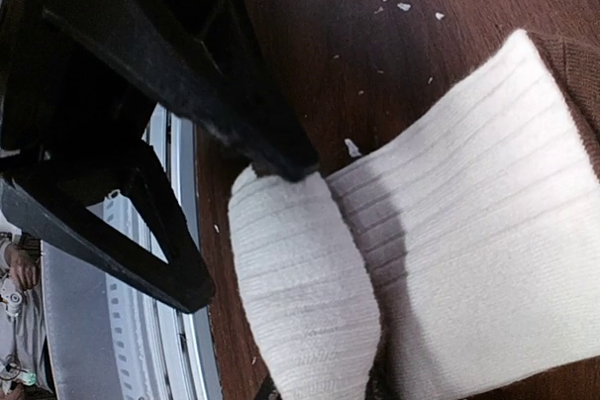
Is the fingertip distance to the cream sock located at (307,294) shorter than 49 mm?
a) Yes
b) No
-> a) Yes
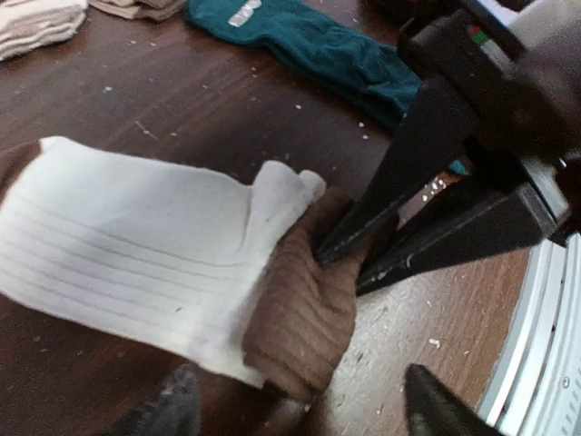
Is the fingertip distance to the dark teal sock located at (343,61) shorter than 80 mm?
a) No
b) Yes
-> a) No
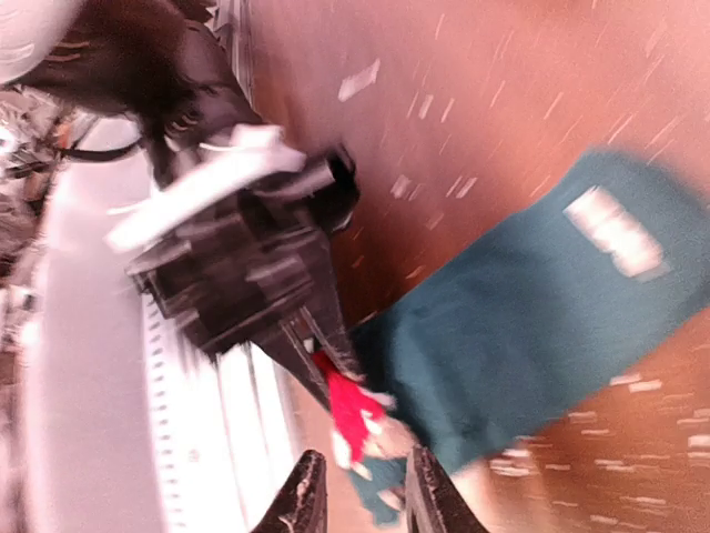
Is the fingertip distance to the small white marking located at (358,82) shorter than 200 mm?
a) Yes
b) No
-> b) No
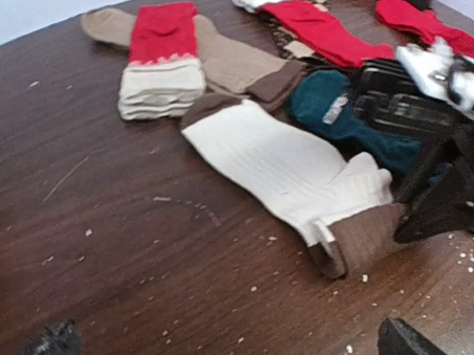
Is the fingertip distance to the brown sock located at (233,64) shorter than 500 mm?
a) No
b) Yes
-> b) Yes
